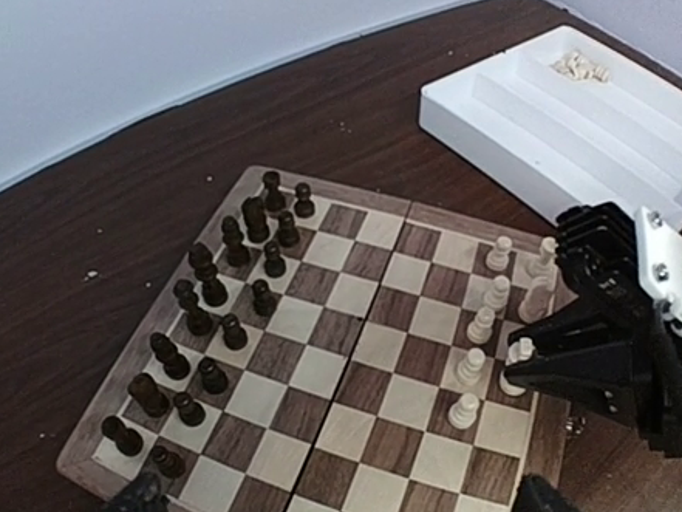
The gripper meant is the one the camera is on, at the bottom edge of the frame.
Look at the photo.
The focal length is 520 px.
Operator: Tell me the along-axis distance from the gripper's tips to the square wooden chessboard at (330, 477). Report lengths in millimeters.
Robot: 129
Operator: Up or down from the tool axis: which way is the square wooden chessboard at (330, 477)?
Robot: down
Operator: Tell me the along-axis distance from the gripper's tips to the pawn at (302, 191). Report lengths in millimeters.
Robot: 300
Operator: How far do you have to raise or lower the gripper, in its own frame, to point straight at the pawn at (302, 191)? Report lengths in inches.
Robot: 1.6 down
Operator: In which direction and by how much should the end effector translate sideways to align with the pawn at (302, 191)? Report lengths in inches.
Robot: 1.1 left
